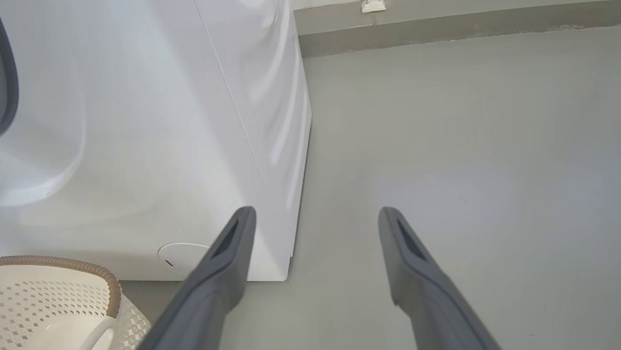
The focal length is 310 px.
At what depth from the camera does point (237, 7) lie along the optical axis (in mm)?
297

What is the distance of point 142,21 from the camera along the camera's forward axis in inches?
7.20

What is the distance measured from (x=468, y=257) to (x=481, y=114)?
335mm

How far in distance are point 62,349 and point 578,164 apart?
86.2 centimetres

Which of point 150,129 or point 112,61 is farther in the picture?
point 150,129

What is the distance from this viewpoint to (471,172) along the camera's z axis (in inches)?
21.14

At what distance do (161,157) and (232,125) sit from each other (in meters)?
0.067

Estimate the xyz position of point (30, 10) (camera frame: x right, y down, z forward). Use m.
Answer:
(-0.194, -0.114, 0.199)

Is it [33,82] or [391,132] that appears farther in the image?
[391,132]

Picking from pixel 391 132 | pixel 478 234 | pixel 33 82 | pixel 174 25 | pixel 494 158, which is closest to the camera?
pixel 174 25

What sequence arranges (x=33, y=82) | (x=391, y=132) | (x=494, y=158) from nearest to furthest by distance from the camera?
1. (x=33, y=82)
2. (x=494, y=158)
3. (x=391, y=132)

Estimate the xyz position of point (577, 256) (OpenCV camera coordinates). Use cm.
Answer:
(35.5, 10.8, 40.9)

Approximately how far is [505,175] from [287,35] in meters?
0.432

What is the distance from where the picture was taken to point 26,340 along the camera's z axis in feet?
1.498

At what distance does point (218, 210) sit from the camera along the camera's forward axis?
32.4 centimetres

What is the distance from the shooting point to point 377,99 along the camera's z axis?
2.389 ft

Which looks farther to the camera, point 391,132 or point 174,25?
point 391,132

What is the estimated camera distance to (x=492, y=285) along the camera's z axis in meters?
0.405

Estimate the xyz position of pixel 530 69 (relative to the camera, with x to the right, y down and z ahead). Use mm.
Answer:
(510, -244, 706)

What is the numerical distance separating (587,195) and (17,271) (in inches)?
32.95

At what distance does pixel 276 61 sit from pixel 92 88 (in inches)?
10.17

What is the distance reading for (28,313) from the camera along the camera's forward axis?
1.499 ft

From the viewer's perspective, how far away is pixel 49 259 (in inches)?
15.37
